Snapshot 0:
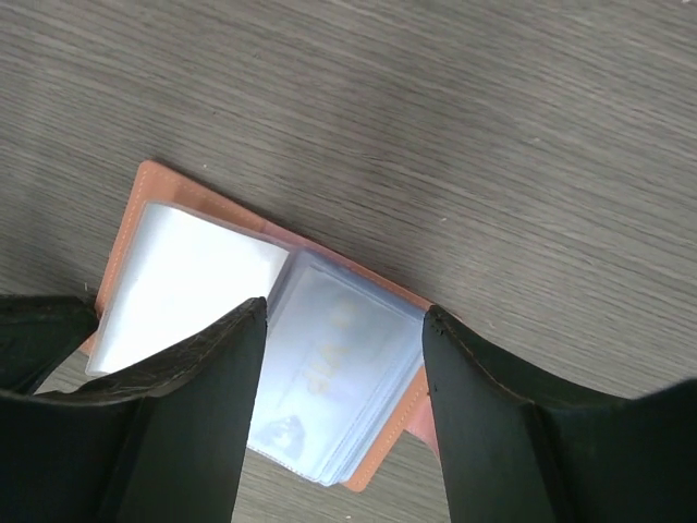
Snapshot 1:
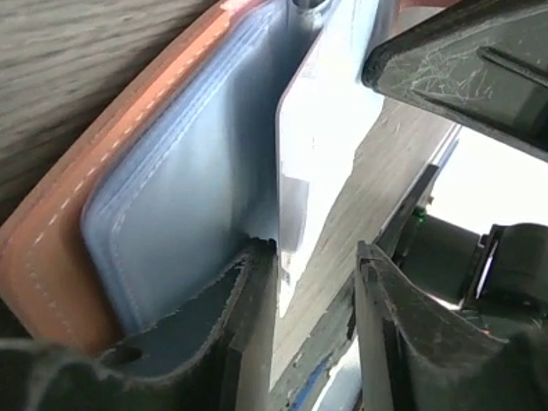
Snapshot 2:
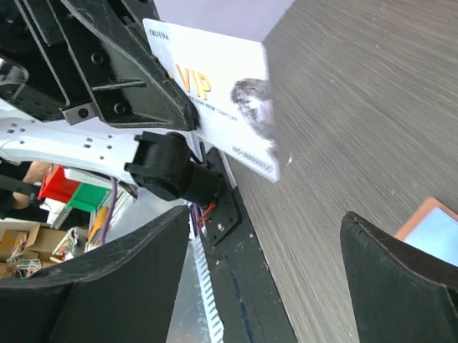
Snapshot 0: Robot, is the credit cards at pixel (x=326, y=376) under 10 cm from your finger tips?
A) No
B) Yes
B
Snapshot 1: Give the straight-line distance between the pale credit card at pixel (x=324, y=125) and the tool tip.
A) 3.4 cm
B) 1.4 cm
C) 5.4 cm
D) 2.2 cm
A
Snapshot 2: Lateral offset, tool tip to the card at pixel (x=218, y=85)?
Left: 1.7 cm
